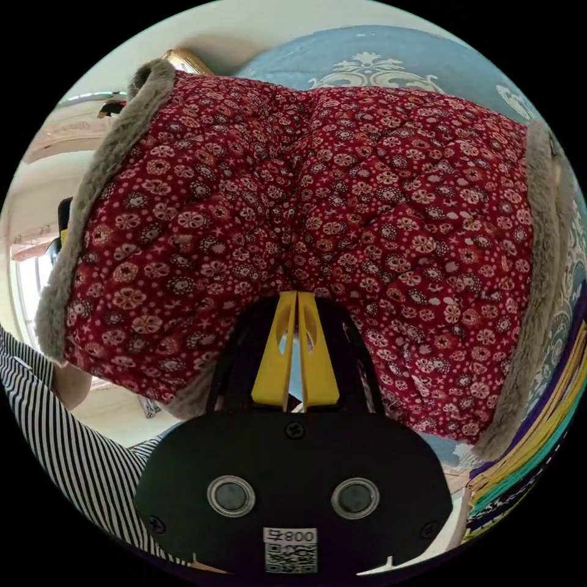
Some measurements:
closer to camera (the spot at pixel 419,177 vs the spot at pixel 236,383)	the spot at pixel 236,383
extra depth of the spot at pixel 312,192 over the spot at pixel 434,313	4.4 centimeters
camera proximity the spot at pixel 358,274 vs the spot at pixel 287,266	the spot at pixel 358,274
